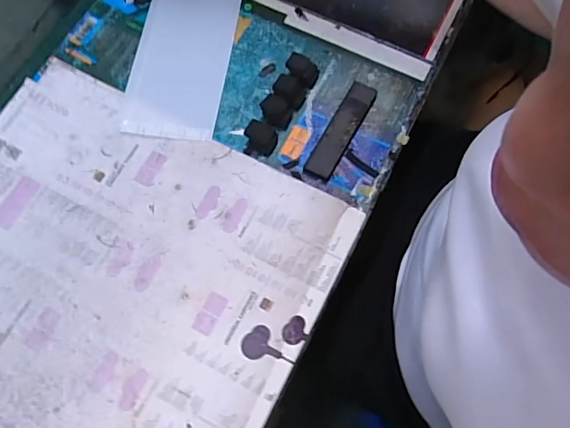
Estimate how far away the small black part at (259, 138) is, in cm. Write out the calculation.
Endpoints: (244, 130), (276, 145)
True span ~ 3.6 cm
Span in pixels = sqrt((276 - 244)**2 + (145 - 130)**2) = 35 px
Focal length ~ 470 px
Distance from the camera = focal length * true span / span in pixels = 470 * 3.6 / 35 = 48.3 cm
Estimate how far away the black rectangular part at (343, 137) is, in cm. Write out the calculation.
Endpoints: (368, 85), (312, 177)
True span ~ 10.9 cm
Span in pixels = sqrt((368 - 312)**2 + (177 - 85)**2) = 108 px
Distance from the camera = focal length * true span / span in pixels = 470 * 10.9 / 108 = 47.4 cm
